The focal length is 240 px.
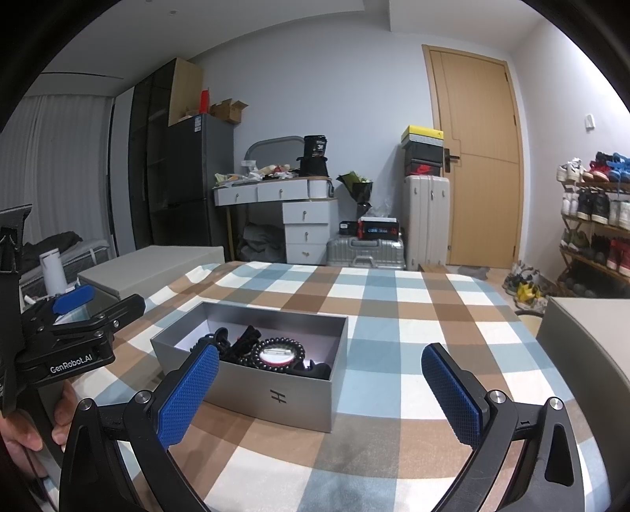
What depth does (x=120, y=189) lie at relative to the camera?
203.2 centimetres

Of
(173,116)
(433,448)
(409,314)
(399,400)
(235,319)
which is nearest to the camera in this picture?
(433,448)

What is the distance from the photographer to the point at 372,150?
181.9cm

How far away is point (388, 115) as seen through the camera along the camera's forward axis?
1682 millimetres

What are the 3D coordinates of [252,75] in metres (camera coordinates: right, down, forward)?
(-0.695, -2.002, 1.769)

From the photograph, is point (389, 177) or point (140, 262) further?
point (389, 177)

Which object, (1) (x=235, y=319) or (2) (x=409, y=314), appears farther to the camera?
(2) (x=409, y=314)

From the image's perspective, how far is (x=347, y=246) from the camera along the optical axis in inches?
55.99

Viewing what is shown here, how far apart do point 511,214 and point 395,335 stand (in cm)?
222.0

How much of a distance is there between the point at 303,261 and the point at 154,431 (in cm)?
175.9

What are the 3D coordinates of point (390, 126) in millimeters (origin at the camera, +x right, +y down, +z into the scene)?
(580, -1240, 1711)

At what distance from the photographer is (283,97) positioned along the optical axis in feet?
5.920

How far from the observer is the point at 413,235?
1486mm

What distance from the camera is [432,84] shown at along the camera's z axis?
1480mm

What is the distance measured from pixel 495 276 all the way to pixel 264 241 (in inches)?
77.96

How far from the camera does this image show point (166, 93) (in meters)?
1.573

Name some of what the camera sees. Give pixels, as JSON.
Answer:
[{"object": "beaded bracelet", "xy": [278, 353]}]

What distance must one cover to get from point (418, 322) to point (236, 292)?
34.0 cm
